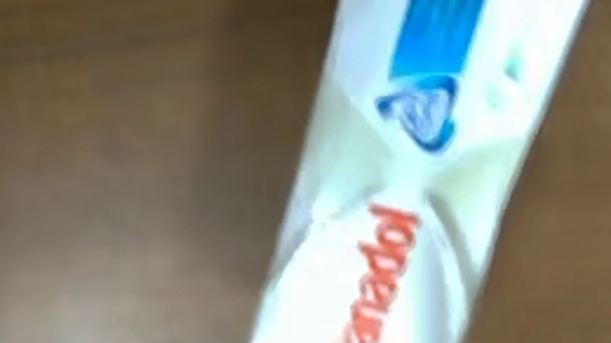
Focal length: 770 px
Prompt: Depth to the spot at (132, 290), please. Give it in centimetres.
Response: The camera is 22.5 centimetres from the spot at (132, 290).

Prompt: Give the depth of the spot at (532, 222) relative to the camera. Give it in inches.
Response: I'd say 7.8 inches.

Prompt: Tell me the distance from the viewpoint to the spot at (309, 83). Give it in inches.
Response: Roughly 7.5 inches.

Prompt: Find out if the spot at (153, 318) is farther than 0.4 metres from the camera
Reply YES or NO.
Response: NO.

